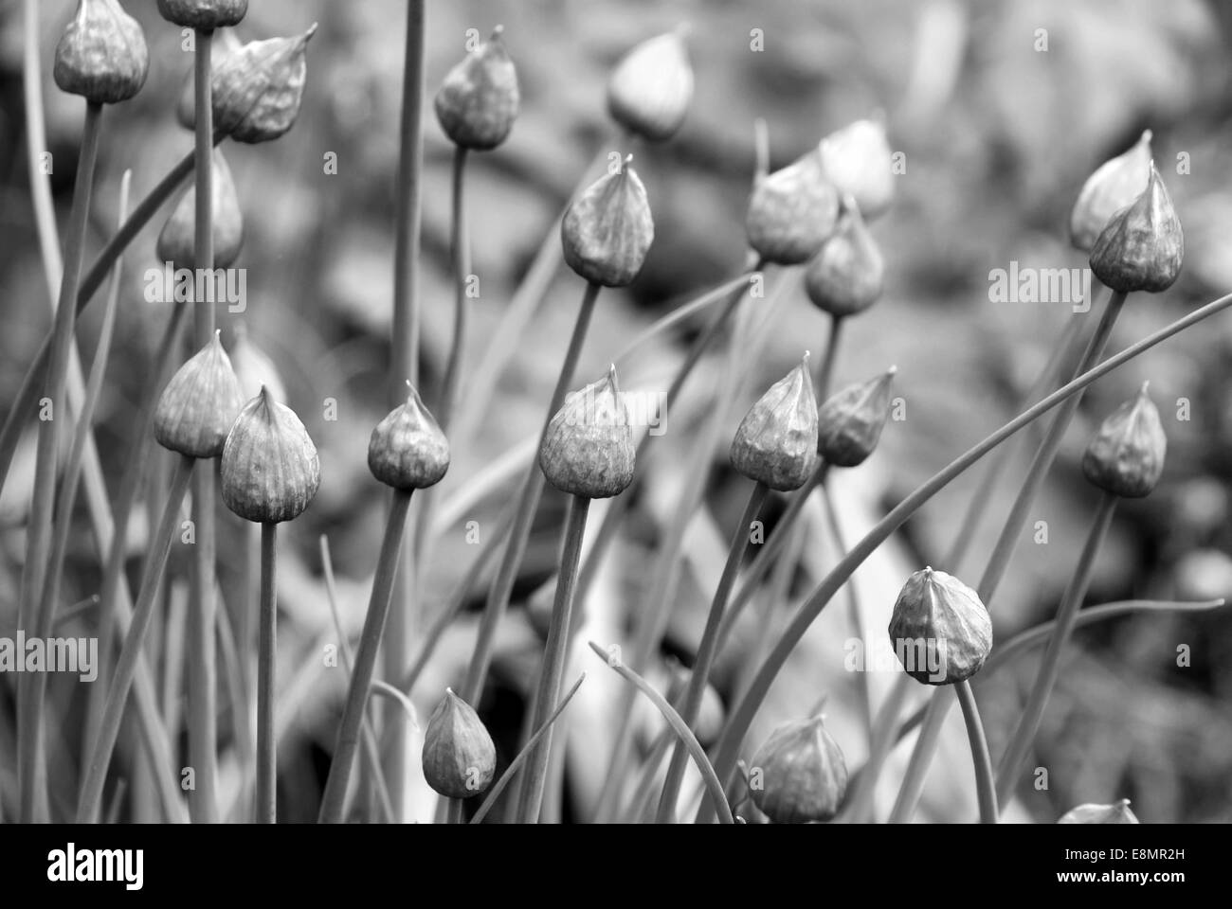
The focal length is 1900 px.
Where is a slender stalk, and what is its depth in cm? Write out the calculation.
Pixel: (521, 516)
Edge pixels: (466, 701), (591, 287)
Apparent size = √((591 - 466)² + (701 - 287)²) = 432 px
Actual size ≈ 5.3 cm
Depth = focal length · actual size / apparent size = 1900 · 5.3 / 432 = 23.3 cm
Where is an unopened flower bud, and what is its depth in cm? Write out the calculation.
Pixel: (780, 434)
Edge pixels: (765, 484), (806, 352)
Apparent size = √((806 - 765)² + (484 - 352)²) = 138 px
Actual size ≈ 1.4 cm
Depth = focal length · actual size / apparent size = 1900 · 1.4 / 138 = 19.3 cm
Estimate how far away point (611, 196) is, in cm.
21.3
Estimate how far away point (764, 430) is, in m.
0.20
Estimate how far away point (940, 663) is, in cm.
19.3
